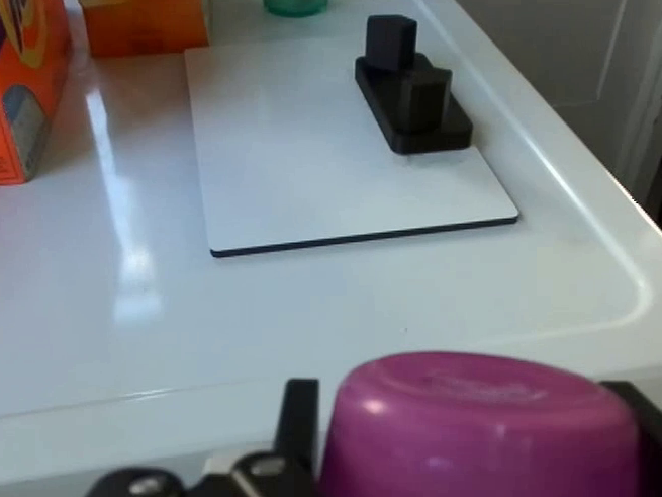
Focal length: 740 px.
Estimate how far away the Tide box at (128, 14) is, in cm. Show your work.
Actual size ≈ 10.5 cm
Opposite edges: (83, 14), (207, 14)
Size in pixels = 207 − 83 = 124 px
Depth = focal length × actual size / size in pixels = 740 × 10.5 / 124 = 62.7 cm
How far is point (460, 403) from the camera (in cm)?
12.8
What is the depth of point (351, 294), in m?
0.431
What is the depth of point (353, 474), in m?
0.130
